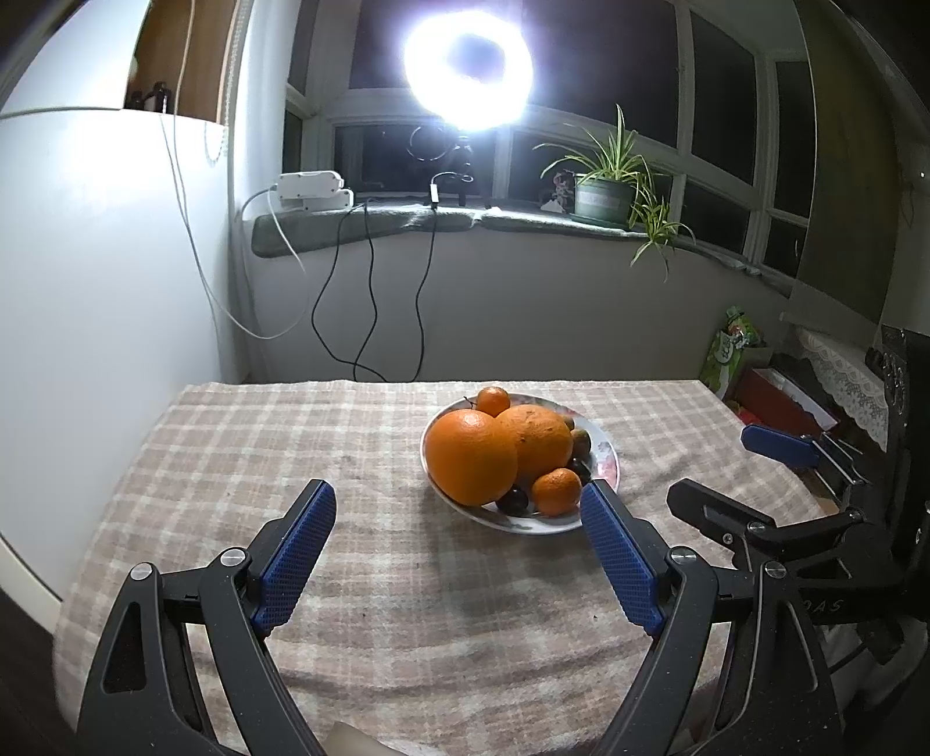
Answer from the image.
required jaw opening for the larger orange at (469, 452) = 7 centimetres
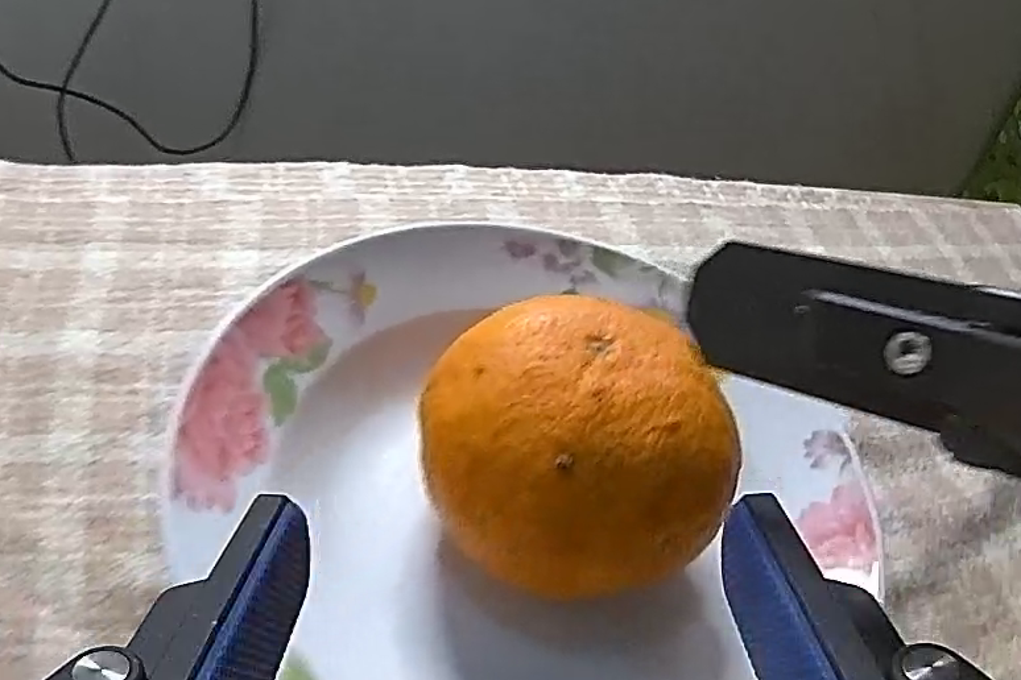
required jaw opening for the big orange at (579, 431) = 7 centimetres
